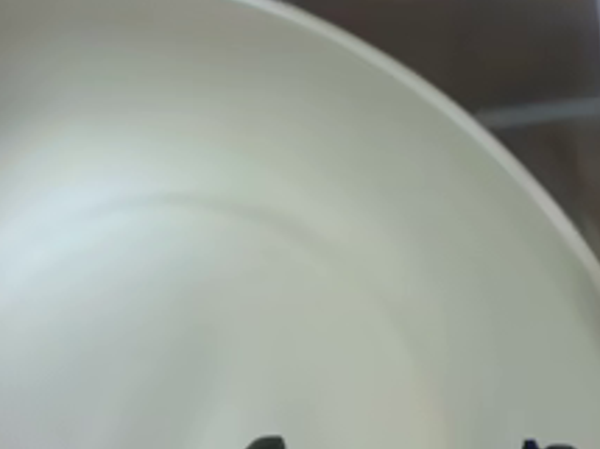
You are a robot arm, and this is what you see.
| the spot at x=54, y=422 depth from viewpoint (mm) | 204 |
| the spot at x=380, y=430 depth estimate (mm) | 189 |
| sensor-to-spot at x=12, y=361 distance (mm) | 203 |
| distance from camera to the spot at x=392, y=447 (mm) | 188 |
| depth at the spot at x=302, y=358 (mm) | 191 |
| camera depth of the spot at x=143, y=341 (mm) | 198 |
| the spot at x=37, y=165 camera distance (mm) | 186 |
